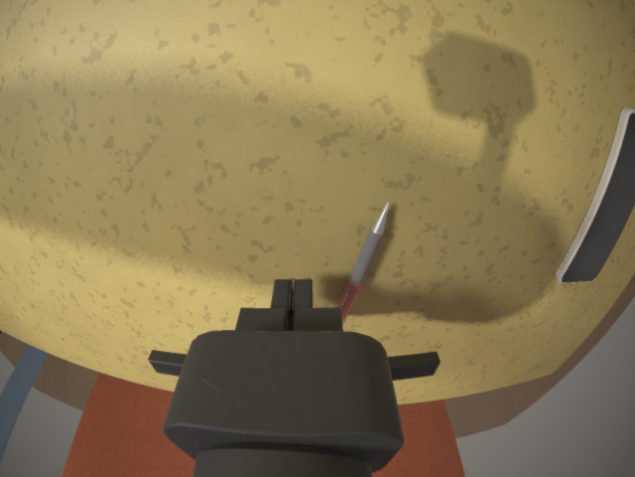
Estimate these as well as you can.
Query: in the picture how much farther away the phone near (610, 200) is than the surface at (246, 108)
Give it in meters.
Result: 0.021 meters.
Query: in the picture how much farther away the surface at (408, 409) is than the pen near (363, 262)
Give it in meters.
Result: 0.426 meters.
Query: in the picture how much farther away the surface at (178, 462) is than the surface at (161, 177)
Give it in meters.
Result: 0.268 meters.
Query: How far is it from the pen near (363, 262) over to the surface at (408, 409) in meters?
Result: 0.611 meters.
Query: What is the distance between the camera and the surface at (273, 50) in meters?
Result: 0.092 meters.
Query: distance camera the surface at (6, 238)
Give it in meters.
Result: 0.126 meters.
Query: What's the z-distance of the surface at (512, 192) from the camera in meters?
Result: 0.131 meters.
